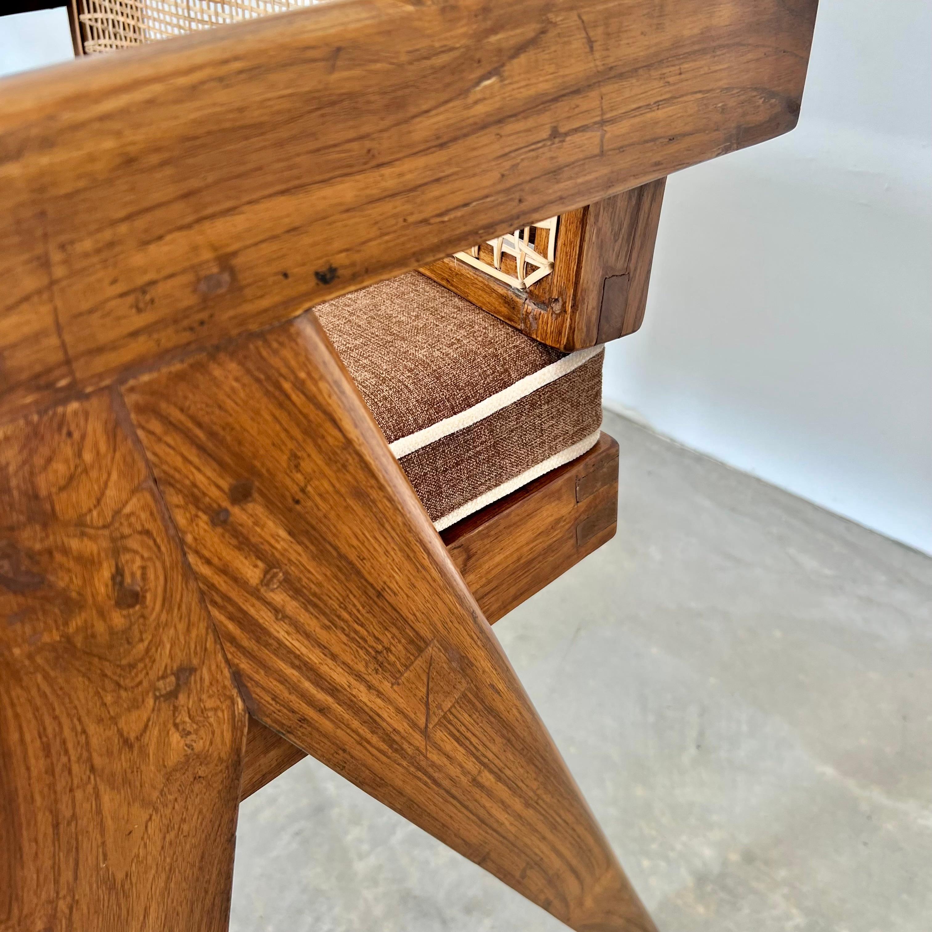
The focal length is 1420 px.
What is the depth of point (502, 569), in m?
0.99
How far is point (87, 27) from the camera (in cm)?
131.6
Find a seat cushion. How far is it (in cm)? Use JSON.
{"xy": [463, 392], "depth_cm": 94.0}
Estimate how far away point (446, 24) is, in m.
0.68
